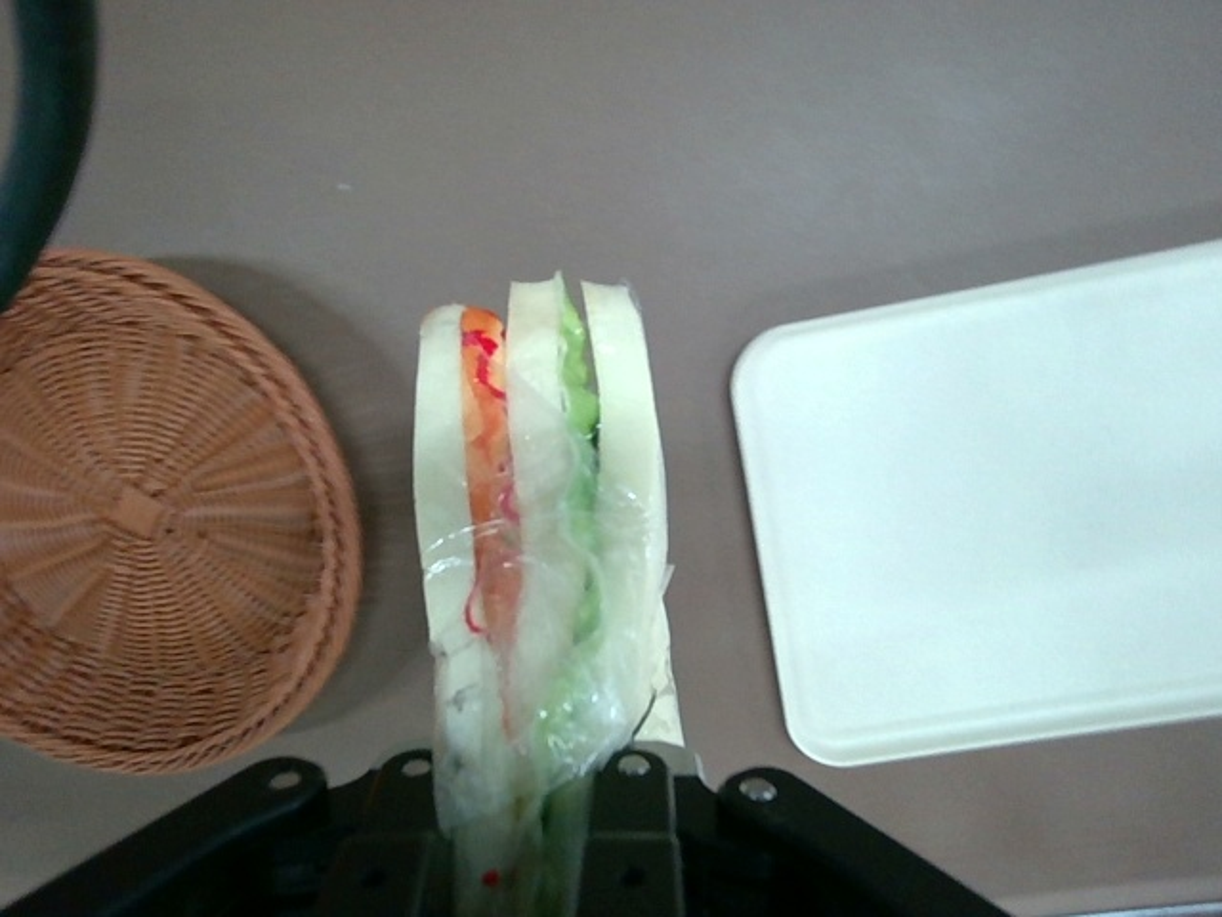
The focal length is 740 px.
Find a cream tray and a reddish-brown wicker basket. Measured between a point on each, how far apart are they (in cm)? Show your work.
Cream tray: pixel (993, 516), depth ≈ 41.8 cm
Reddish-brown wicker basket: pixel (153, 516), depth ≈ 43.2 cm
Offset across the image ≈ 48.5 cm
Depth offset = 43.2 - 41.8 = 1.4 cm
Straight-line distance = √(offset across the image² + depth offset²) = √(48.5² + 1.4²) = 48.5 cm
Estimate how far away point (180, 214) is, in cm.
41.2
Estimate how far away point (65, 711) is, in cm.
43.8
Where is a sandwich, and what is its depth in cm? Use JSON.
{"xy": [541, 575], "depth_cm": 12.7}
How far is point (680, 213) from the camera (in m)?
0.40
